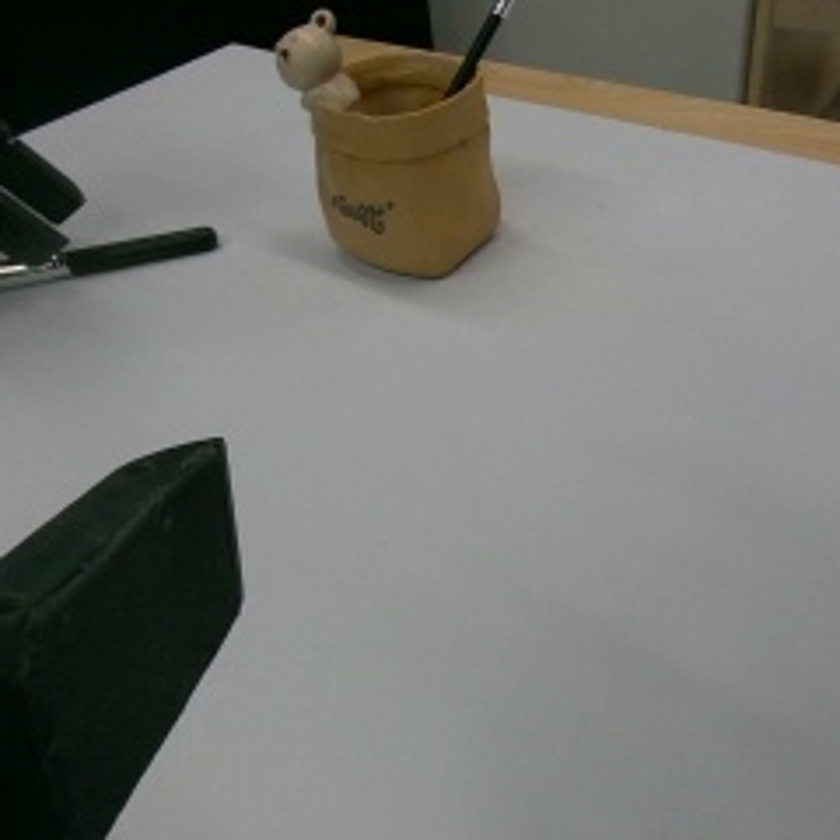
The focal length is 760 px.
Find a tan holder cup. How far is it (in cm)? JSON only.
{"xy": [407, 190], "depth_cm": 31.9}
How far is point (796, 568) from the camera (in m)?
0.222
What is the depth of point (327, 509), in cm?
25.5
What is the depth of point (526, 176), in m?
0.413
